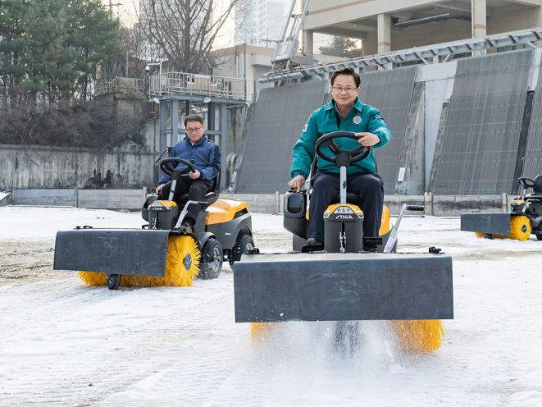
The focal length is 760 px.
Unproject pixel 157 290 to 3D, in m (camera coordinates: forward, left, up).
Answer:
(7.18, 1.08, -0.82)

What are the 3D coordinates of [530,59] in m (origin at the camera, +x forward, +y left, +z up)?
(27.93, -9.61, 5.34)

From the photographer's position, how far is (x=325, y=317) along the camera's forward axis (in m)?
3.80

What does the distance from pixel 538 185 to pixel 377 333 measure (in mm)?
12015

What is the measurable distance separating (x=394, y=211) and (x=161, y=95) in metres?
13.4

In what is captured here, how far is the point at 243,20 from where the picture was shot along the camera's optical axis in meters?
48.2

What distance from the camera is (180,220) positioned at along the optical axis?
7498mm

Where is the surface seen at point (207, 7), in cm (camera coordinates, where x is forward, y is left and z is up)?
(4371, 369, 1128)

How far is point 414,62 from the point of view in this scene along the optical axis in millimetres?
33258

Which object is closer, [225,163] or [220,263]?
[220,263]

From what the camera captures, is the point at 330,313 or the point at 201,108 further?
the point at 201,108

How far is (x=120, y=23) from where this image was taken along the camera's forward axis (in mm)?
50897

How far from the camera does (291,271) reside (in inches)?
151

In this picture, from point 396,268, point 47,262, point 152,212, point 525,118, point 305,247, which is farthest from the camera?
point 525,118

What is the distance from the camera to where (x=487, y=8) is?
3807cm

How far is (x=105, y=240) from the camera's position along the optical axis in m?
7.09

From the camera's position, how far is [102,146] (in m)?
41.0

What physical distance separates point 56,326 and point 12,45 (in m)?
37.2

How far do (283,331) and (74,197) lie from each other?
25.4 metres

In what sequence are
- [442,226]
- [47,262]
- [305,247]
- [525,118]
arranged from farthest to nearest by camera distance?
1. [525,118]
2. [442,226]
3. [47,262]
4. [305,247]

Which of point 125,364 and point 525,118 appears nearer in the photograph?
point 125,364

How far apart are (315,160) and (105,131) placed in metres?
37.9

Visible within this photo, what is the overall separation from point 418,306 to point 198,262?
4.25 metres
